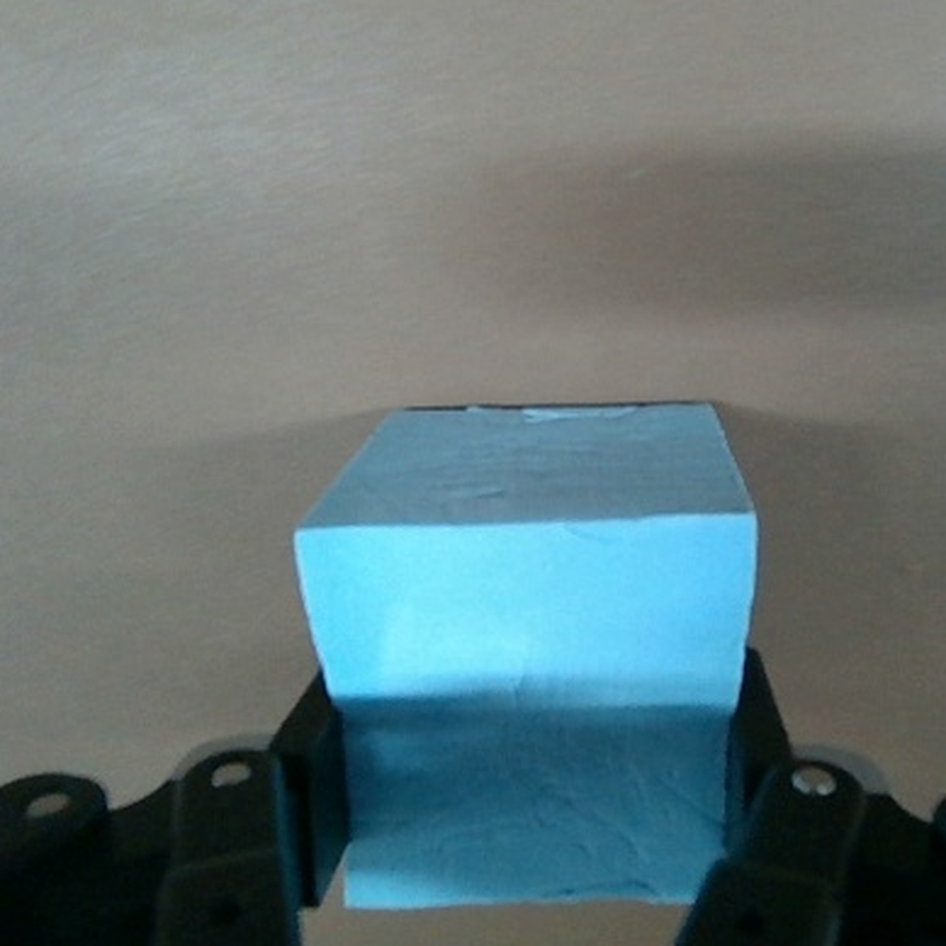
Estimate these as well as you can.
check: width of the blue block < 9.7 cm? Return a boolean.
True

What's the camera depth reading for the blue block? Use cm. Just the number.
13.0

